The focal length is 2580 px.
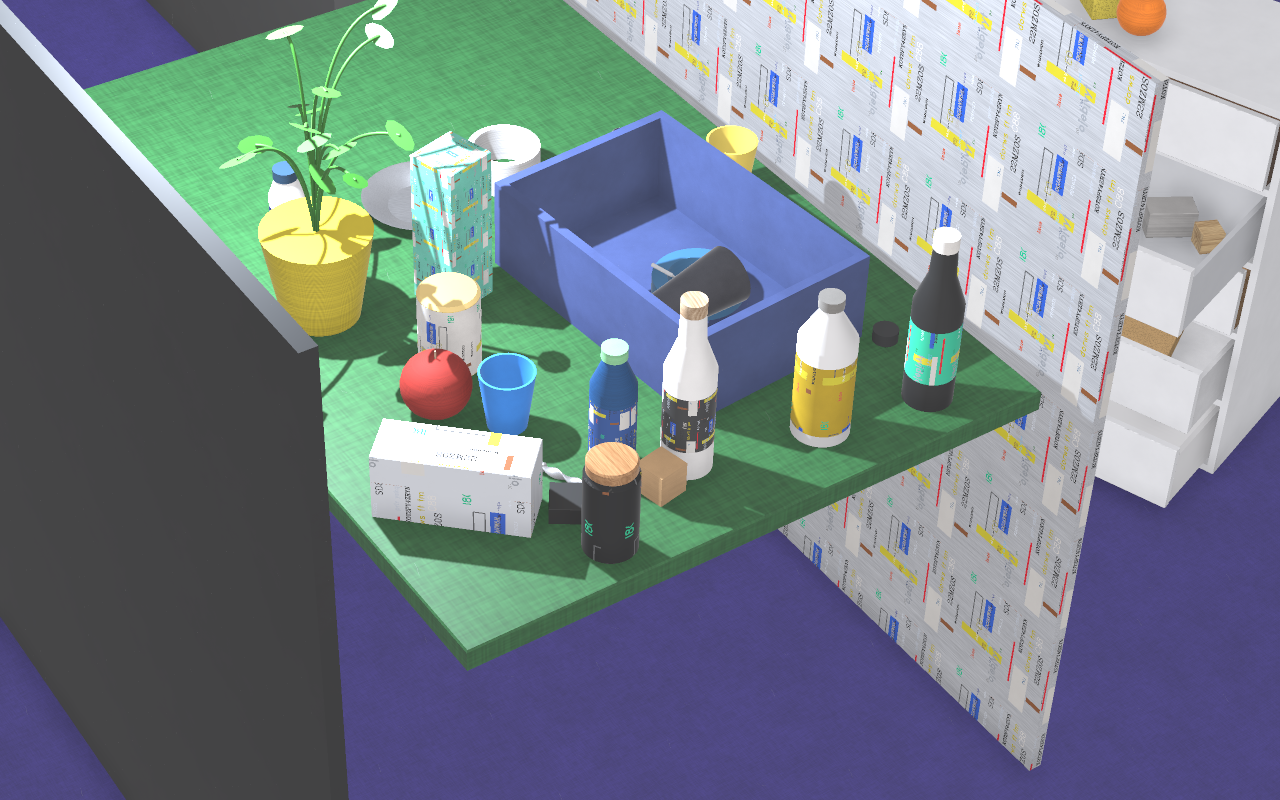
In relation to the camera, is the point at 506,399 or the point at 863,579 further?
the point at 863,579

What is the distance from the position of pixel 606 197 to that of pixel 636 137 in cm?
8.5

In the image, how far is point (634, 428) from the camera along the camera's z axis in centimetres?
284.2

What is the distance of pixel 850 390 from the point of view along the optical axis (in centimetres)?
288.7

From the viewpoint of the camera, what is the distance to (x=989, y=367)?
304.0 centimetres

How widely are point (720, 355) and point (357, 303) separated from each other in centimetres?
44.9

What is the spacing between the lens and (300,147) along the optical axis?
2.891 metres

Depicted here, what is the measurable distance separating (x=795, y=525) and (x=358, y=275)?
1.019m

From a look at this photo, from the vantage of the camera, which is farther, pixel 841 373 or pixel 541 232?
pixel 541 232

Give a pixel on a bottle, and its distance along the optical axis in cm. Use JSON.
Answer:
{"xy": [825, 374], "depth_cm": 285.3}

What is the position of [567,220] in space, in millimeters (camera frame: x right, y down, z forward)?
(-90, -222, 3197)

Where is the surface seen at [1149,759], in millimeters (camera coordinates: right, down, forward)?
(693, 489, 3514)

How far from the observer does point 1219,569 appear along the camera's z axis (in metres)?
3.806

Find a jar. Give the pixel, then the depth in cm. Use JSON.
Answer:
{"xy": [611, 503], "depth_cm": 270.2}

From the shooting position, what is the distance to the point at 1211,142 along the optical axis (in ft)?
11.933

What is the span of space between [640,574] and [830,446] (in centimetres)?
30.2

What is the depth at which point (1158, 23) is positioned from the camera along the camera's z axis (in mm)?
3666

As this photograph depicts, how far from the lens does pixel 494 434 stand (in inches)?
109.82

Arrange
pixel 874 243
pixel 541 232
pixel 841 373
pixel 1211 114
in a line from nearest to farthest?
pixel 841 373, pixel 541 232, pixel 874 243, pixel 1211 114
